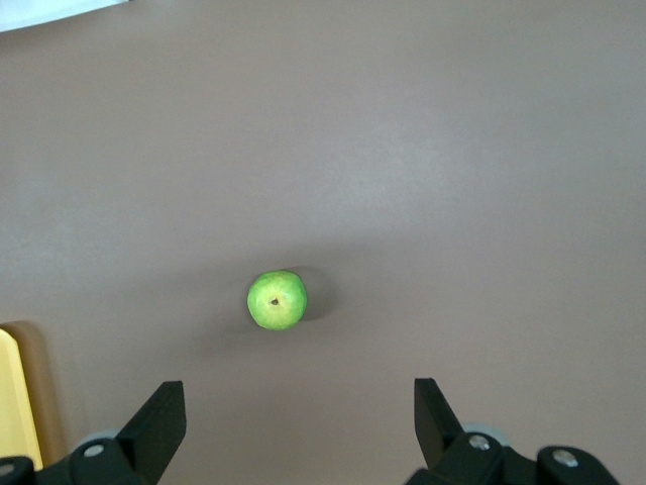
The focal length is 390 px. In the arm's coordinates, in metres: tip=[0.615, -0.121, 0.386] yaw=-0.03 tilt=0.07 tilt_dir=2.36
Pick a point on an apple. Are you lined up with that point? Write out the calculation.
Apple: pixel (278, 299)
Going straight down, the gripper lands at: (330, 268)
Gap right in the image ≈ -0.064 m
Gap up in the image ≈ -0.032 m
Image right, in the arm's axes = (cos(yaw), sin(yaw)) = (cos(-0.03), sin(-0.03)) = (1.000, -0.030)
Image up, in the arm's axes = (-sin(yaw), cos(yaw)) = (0.030, 1.000)
Move = gap right × image right + gap up × image up = -0.064 × (1.000, -0.030) + (-0.032) × (0.030, 1.000) = (-0.065, -0.030) m
Target = tip + move = (0.615, -0.121) + (-0.065, -0.030) = (0.550, -0.151) m
Length of the move = √((-0.065)² + (-0.030)²) = 0.072 m
Lined up (within 0.02 m)? 0.072 ≥ 0.02, so no
